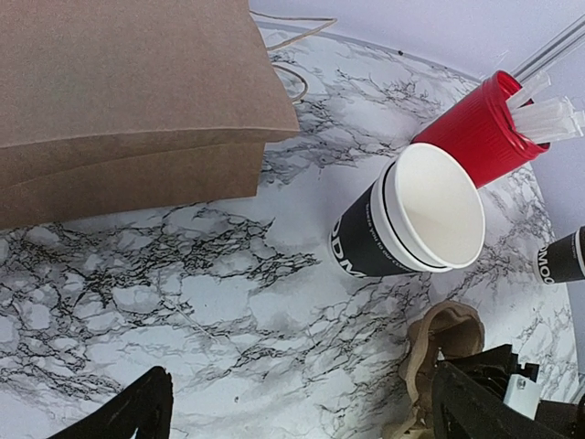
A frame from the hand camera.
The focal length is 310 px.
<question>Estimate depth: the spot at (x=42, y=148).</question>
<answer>12.2 cm</answer>
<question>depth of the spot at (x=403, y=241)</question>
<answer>18.6 cm</answer>
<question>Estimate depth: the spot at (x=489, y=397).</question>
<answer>6.4 cm</answer>
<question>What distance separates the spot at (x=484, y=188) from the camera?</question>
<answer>42.5 cm</answer>
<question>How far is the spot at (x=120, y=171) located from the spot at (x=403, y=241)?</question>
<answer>19.9 cm</answer>
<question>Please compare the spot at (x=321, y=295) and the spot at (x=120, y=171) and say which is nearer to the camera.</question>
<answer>the spot at (x=120, y=171)</answer>
